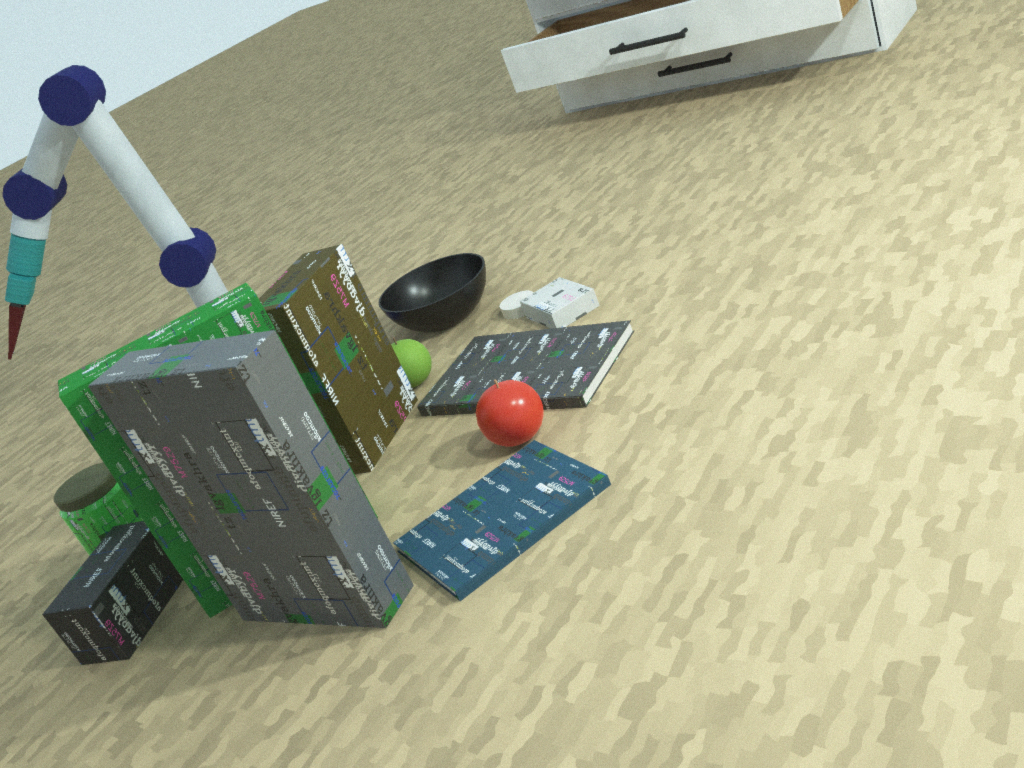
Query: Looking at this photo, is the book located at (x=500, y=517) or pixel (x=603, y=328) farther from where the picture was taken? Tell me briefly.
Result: Pixel (x=603, y=328) is farther.
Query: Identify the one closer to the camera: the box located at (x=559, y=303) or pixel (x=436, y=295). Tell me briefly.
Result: The box located at (x=559, y=303), I think.
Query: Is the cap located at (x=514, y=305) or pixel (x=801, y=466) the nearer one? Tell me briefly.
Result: Pixel (x=801, y=466) is in front.
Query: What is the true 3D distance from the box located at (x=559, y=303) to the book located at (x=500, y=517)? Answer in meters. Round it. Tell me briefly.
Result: Around 0.41 meters, point to point.
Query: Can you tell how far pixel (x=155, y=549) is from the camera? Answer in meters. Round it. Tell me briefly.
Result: It's 1.11 meters away.
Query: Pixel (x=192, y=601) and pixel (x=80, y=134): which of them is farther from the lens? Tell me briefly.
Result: My answer is pixel (x=80, y=134).
